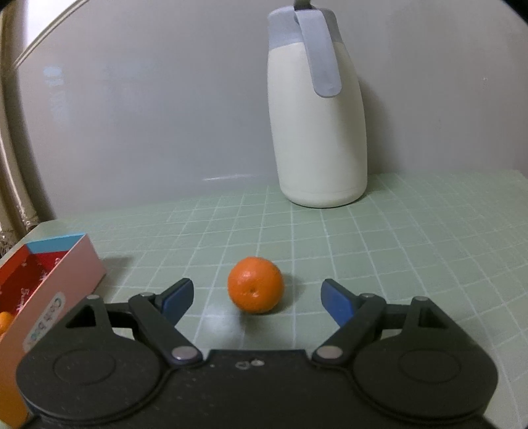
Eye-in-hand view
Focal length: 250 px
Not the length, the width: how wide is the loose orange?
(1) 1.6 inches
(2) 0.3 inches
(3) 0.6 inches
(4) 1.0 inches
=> (1)
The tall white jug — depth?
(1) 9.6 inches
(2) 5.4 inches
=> (1)
